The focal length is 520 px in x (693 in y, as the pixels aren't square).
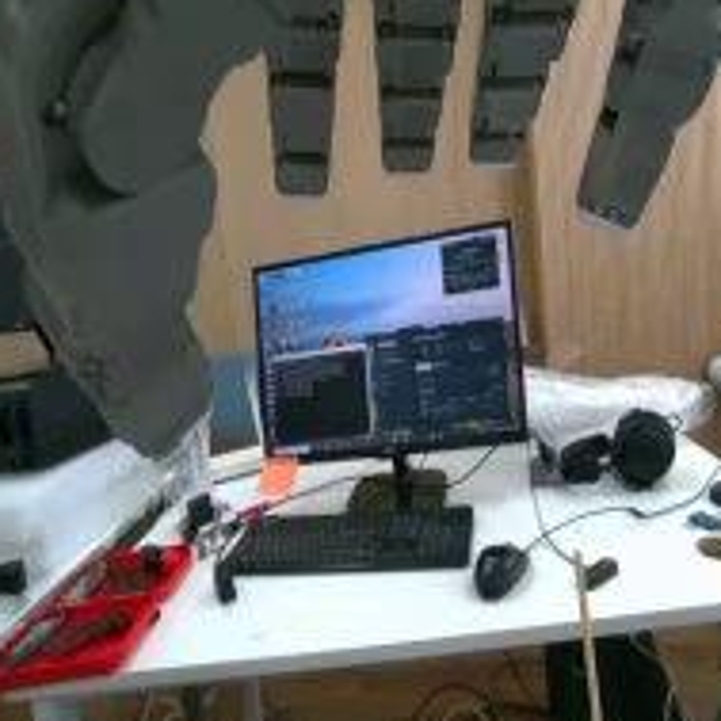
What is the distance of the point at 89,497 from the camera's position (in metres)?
1.175

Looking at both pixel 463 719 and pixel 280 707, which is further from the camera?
pixel 280 707

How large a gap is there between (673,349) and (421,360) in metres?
1.935

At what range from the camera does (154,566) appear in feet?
3.129

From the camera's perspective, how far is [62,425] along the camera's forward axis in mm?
1155

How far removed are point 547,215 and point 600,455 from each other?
1.579 metres

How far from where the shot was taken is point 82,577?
967mm

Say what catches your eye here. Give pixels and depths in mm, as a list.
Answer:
- desk (299, 631): 754 mm
- black keyboard (352, 539): 931 mm

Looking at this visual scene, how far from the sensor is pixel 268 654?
72.3 centimetres

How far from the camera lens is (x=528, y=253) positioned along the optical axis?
2.629 metres

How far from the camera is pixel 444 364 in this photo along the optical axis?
1.022 metres

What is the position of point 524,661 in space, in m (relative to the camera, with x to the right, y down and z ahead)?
(0.565, 0.781, 1.775)

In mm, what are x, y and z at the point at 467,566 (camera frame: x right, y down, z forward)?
(169, 244, 819)

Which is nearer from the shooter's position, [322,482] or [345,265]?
[345,265]

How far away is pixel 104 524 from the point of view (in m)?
1.207

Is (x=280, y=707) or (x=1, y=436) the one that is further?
(x=280, y=707)

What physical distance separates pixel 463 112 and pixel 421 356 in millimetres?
1882

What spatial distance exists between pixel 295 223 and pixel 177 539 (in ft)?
6.196
